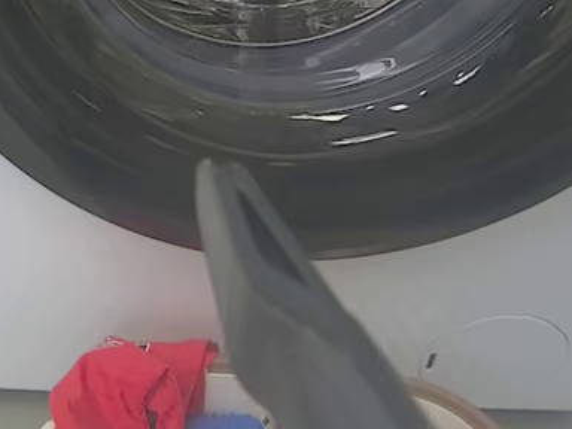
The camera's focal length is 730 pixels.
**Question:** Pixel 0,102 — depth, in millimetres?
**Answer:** 427 millimetres.

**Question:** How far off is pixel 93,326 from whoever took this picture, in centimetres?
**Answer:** 61 centimetres.

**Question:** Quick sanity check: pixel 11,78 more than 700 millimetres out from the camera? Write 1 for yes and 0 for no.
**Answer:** 0

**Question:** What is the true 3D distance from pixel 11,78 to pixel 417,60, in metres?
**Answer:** 0.26 metres.

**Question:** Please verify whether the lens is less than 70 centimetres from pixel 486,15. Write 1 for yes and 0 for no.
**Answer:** 1

